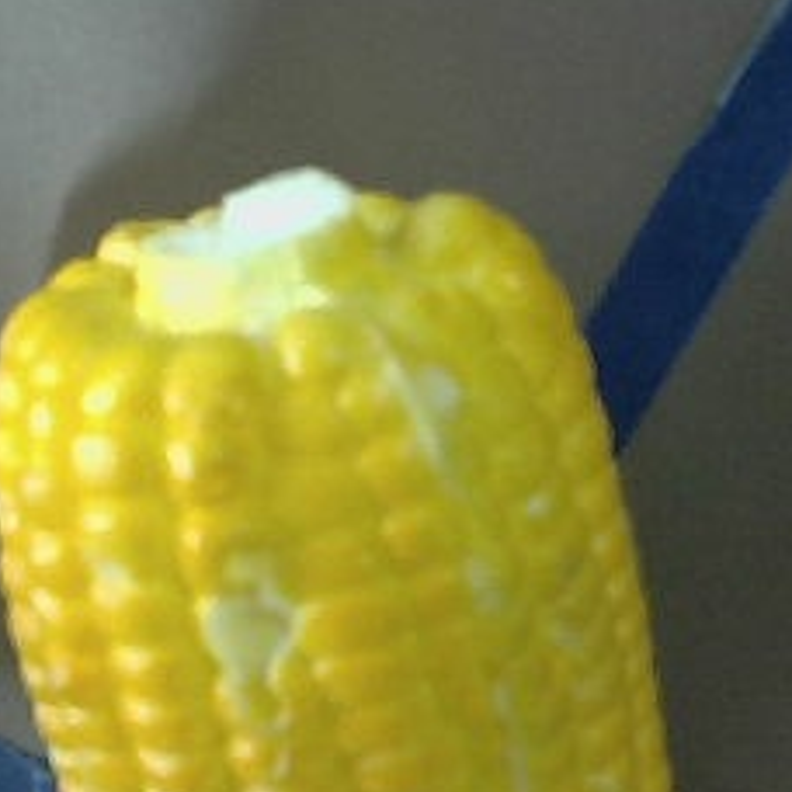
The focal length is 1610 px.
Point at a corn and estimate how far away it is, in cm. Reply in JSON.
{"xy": [314, 554], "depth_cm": 11.9}
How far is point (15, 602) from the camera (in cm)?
13.3
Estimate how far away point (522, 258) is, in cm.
13.3
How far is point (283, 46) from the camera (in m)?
0.148
